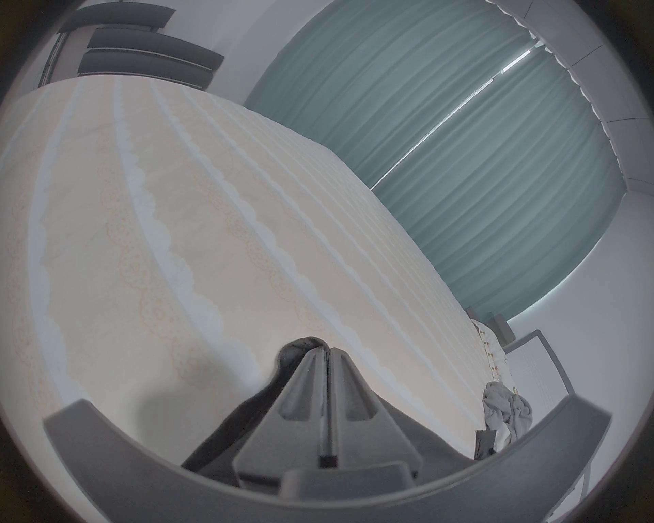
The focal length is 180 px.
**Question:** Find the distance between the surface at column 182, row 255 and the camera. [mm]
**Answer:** 86 millimetres

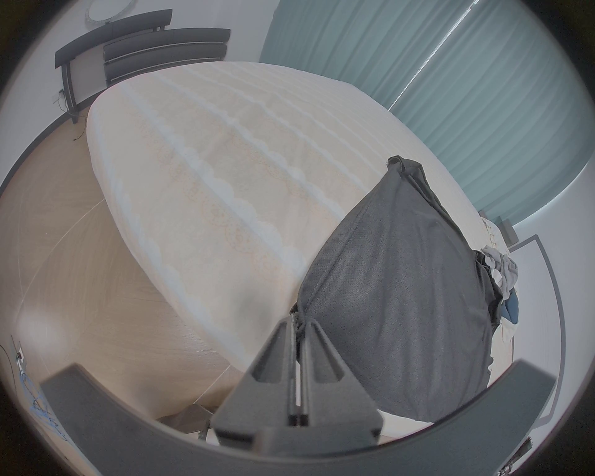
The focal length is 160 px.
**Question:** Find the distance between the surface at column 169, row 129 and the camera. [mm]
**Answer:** 131 millimetres

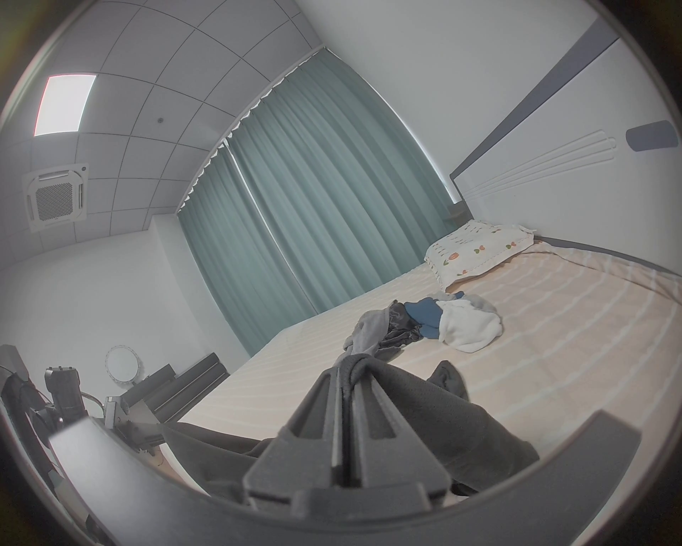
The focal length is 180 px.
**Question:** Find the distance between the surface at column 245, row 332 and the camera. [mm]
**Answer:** 2526 millimetres

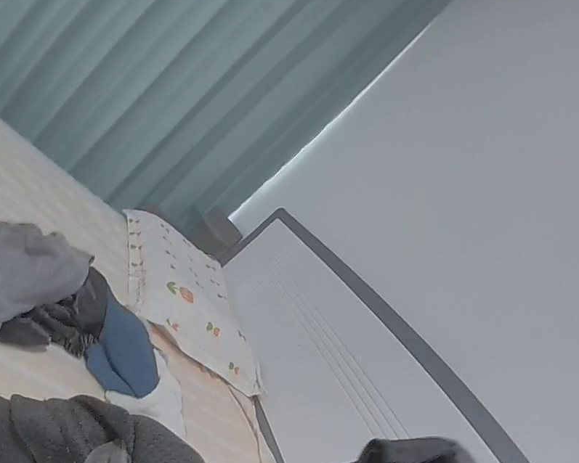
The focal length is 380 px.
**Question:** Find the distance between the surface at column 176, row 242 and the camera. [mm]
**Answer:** 1258 millimetres

